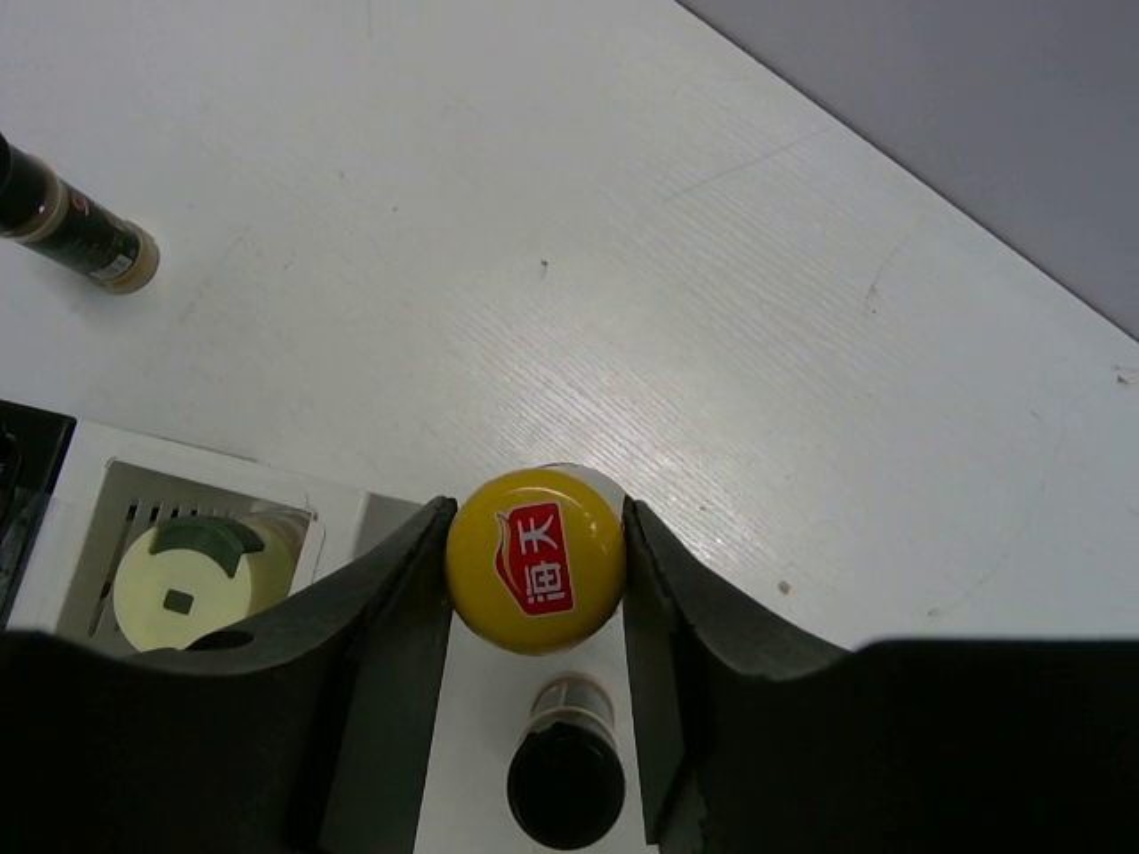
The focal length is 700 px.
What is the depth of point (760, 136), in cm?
38.1
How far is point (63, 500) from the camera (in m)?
0.232
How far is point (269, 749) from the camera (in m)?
0.056
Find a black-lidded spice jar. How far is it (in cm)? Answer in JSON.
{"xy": [48, 217], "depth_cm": 30.9}
